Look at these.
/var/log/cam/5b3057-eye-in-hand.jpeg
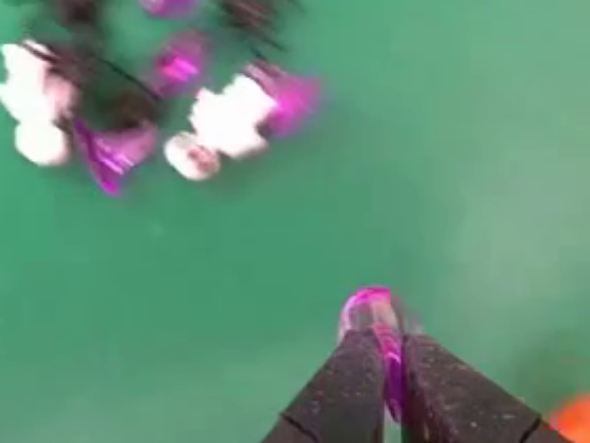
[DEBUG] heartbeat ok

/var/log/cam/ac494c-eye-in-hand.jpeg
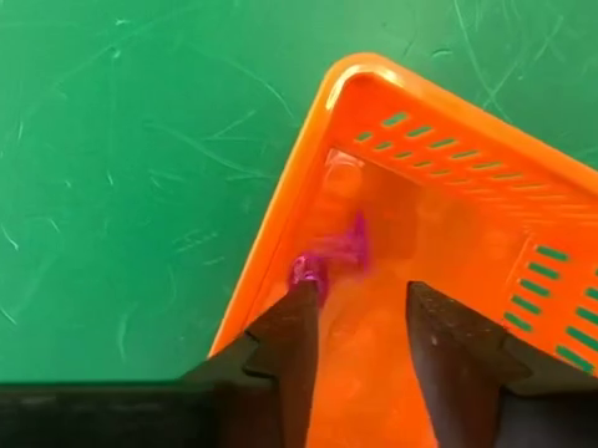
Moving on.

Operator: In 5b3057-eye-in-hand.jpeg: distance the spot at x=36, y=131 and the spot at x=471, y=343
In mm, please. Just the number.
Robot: 152
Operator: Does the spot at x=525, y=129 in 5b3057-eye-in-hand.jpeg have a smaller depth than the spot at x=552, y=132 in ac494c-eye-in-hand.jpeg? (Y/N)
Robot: N
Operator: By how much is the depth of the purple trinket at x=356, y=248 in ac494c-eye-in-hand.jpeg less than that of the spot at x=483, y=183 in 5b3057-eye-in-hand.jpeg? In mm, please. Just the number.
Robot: 77
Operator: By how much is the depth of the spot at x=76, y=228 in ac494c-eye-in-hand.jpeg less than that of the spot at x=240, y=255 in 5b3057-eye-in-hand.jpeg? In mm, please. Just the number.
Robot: 82
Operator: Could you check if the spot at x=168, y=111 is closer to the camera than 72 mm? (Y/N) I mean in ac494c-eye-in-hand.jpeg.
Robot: N
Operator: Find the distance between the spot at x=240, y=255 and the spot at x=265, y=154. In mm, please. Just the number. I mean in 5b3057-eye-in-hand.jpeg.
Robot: 33
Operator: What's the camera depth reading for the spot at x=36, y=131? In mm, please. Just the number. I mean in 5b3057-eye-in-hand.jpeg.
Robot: 205
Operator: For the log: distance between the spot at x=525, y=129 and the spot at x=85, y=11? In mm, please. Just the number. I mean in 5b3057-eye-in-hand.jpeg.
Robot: 144
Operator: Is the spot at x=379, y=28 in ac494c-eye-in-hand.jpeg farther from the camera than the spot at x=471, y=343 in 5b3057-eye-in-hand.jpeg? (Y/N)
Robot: N
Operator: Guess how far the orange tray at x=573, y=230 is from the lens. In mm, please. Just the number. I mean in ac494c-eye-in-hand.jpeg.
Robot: 123
